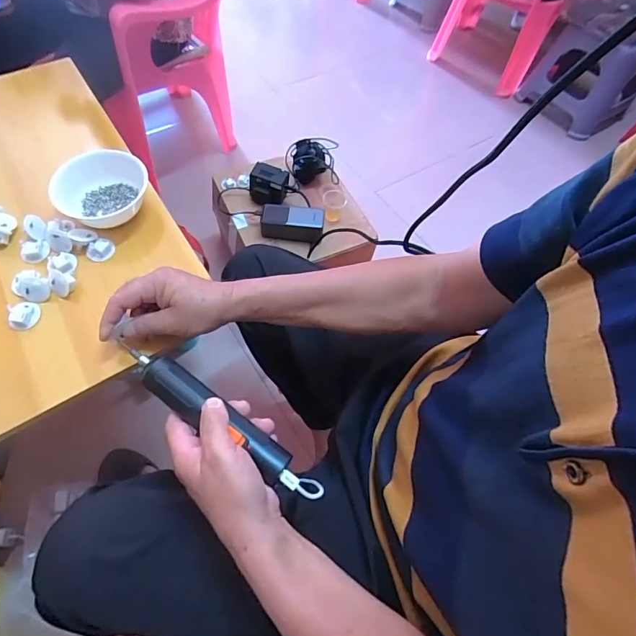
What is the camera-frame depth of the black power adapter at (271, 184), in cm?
90.6
